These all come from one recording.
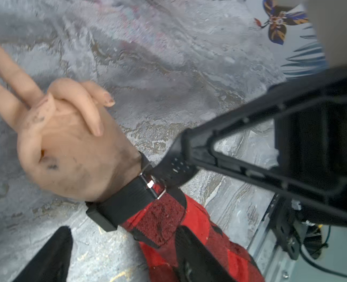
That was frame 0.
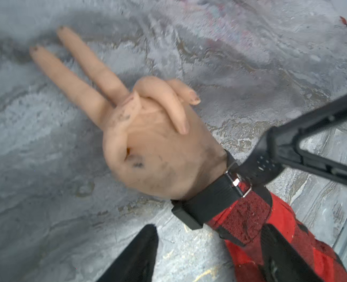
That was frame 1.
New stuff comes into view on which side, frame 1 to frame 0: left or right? right
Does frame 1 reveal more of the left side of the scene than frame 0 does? yes
